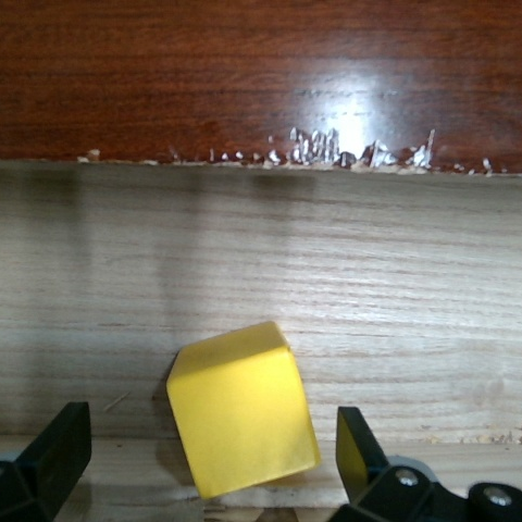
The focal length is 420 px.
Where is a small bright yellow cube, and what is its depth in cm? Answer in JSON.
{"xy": [236, 394], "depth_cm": 15.5}
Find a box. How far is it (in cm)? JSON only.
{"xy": [427, 298], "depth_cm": 21.3}
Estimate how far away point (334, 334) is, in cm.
21.2
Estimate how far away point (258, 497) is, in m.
0.178
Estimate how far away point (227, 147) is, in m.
0.115
